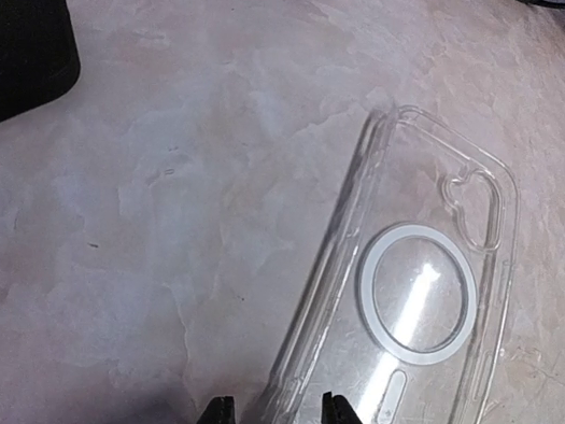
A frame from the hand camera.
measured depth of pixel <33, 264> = 0.106 m
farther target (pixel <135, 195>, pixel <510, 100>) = pixel <510, 100>
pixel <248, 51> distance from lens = 0.161 m
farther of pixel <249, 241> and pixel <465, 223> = pixel <465, 223>
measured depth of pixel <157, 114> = 0.138 m
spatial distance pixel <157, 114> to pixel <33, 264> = 0.072 m
